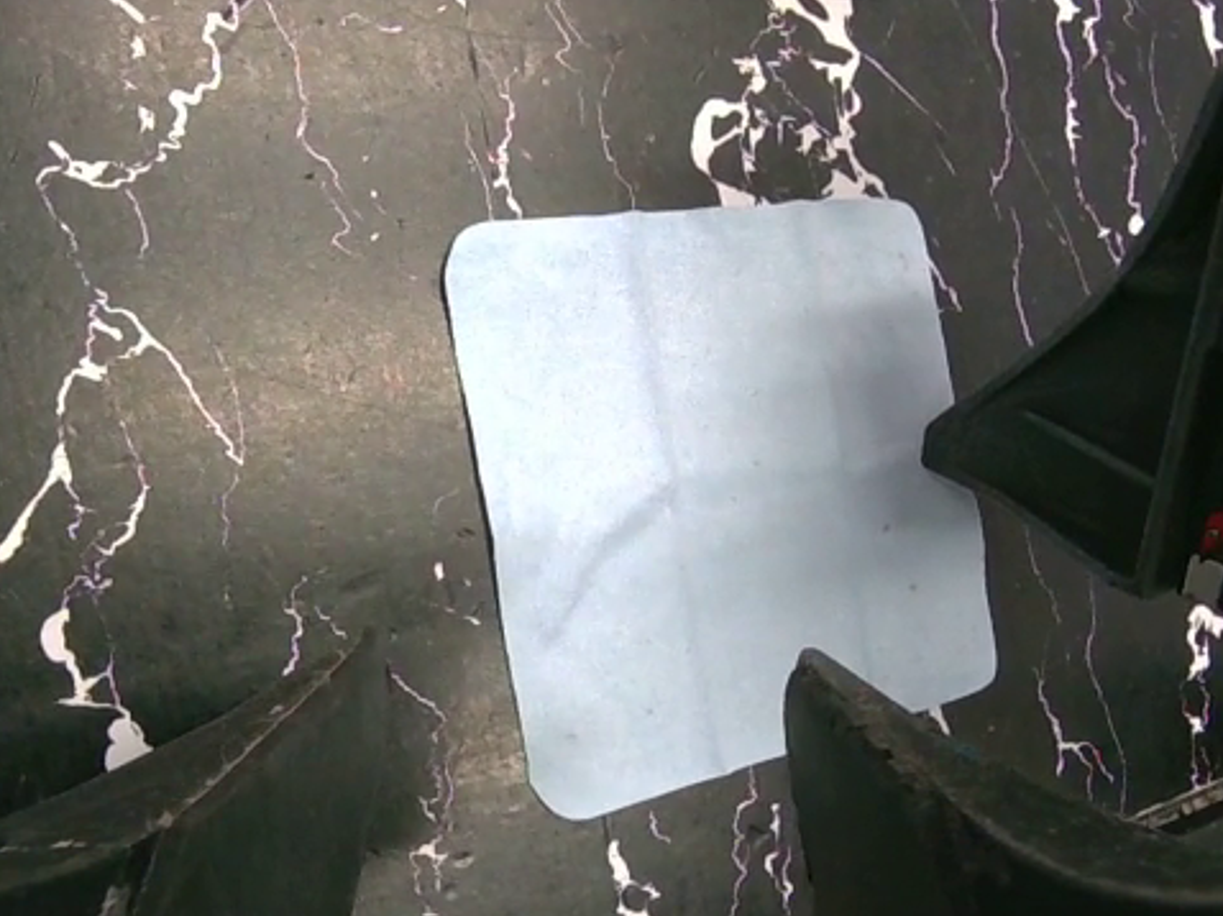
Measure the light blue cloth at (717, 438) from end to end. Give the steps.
Real size: about 13.5 cm
Endpoints: (679, 214), (772, 759)
Size in pixels = sqrt((772 - 679)^2 + (759 - 214)^2) = 553 px
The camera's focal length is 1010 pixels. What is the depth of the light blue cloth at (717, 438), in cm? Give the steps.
Distance = focal length * real size / size in pixels = 1010 * 13.5 / 553 = 24.7 cm
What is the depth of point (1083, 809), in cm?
8.6
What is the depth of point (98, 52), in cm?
19.3
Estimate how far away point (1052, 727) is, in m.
0.285
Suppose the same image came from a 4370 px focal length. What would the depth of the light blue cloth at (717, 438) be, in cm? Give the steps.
Distance = focal length * real size / size in pixels = 4370 * 13.5 / 553 = 106.7 cm
